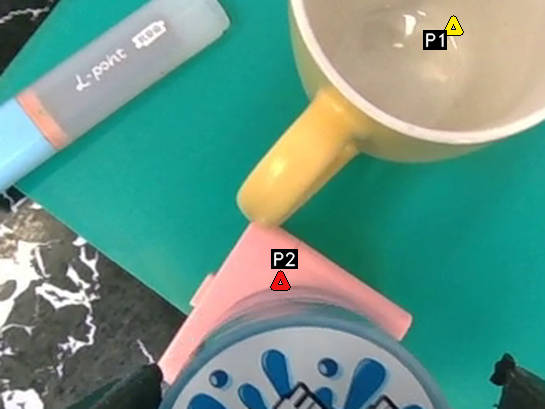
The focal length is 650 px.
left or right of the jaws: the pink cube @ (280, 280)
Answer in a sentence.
To line up with the pink cube @ (280, 280), the gripper must shift left.
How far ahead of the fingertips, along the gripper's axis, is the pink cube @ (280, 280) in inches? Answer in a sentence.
Moving straight along its axis, the tool tip reaches the level of the pink cube @ (280, 280) after 1.9 inches.
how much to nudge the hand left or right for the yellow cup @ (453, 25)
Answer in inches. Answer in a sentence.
Measured sideways from the fingers, the position of the yellow cup @ (453, 25) is 1.8 inches right.
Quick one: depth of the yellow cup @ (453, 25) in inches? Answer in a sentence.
The distance from the camera to the yellow cup @ (453, 25) is 9.4 inches.
